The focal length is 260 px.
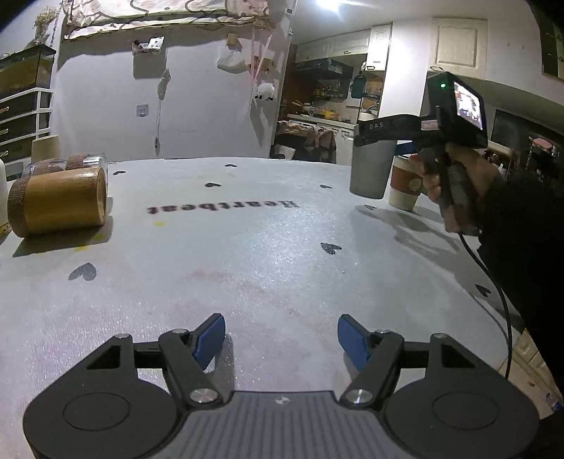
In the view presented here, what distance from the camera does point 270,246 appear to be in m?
0.28

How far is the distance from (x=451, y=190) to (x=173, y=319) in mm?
307

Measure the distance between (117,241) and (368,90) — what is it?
2563 millimetres

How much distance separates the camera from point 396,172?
468mm

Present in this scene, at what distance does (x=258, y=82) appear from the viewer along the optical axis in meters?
1.08

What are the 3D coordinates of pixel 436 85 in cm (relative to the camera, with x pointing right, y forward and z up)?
(17.9, 21.6, 19.8)

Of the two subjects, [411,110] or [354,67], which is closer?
[411,110]

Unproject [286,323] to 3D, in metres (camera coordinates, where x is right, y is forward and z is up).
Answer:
(0.003, 0.183, -0.047)

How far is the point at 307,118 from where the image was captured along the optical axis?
277.2 cm

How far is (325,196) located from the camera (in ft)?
1.54

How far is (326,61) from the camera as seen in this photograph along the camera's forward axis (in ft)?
7.85

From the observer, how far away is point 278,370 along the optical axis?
148 millimetres

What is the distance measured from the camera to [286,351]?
0.16m

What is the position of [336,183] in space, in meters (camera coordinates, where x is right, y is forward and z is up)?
(0.126, 0.579, 0.170)

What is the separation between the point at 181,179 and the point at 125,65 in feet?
3.03

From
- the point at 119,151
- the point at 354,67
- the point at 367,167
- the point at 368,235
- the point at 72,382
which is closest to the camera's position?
the point at 72,382

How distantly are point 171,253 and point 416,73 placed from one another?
2095mm

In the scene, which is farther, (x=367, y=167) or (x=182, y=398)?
(x=367, y=167)

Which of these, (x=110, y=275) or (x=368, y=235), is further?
(x=368, y=235)

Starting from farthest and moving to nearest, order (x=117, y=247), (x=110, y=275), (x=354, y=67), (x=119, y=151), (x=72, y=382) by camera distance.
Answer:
(x=354, y=67) > (x=119, y=151) > (x=117, y=247) > (x=110, y=275) > (x=72, y=382)

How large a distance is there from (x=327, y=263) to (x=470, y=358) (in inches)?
7.85

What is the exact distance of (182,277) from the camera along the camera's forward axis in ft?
0.69

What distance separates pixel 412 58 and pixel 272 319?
218.1 cm
